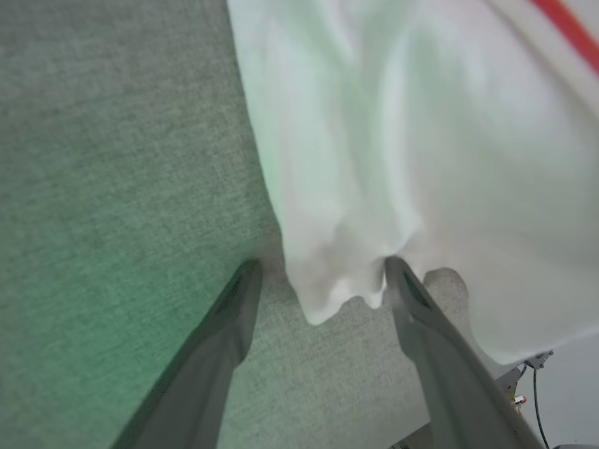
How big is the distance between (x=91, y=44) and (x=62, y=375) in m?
0.095

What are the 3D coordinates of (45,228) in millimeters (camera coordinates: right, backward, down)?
(-67, -87, 1)

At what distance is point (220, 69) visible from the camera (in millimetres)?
86

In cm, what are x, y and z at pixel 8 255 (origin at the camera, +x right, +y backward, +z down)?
(-7.7, -8.6, 0.8)

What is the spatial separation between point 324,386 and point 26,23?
14.9 centimetres

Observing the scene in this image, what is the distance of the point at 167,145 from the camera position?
0.289ft

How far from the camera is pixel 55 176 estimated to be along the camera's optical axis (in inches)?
3.31

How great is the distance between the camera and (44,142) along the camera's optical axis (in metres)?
0.082

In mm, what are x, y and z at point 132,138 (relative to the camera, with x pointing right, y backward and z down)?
(-44, -86, -23)

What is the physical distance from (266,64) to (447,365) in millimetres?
87

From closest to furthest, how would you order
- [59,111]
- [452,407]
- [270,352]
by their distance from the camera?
[452,407]
[59,111]
[270,352]

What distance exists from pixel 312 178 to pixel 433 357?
0.198ft

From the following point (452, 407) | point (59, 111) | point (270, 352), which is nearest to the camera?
point (452, 407)

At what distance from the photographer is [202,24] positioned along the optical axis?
8.3 centimetres

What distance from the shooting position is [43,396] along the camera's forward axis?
10.0 centimetres

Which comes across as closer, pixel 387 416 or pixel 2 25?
pixel 2 25

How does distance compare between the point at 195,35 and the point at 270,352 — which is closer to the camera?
the point at 195,35

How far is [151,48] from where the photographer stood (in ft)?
0.268

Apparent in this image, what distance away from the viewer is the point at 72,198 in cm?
8.6

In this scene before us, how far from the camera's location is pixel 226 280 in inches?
4.06

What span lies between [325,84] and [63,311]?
10.0cm

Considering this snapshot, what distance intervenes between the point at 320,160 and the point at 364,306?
0.061 meters

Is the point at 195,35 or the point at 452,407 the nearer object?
the point at 452,407
